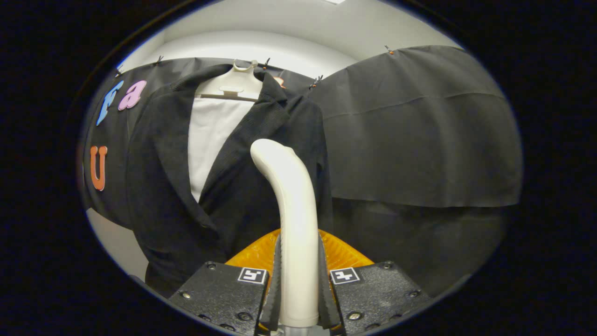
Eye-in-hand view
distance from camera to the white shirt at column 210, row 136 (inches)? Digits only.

7.4

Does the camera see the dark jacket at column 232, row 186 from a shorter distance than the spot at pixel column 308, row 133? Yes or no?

Yes.

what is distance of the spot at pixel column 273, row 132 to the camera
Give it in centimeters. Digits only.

21.3

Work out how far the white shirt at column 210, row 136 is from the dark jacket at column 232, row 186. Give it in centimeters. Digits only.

9.4

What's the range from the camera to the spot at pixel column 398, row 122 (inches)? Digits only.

15.0

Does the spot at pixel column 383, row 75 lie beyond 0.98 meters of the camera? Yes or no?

No.

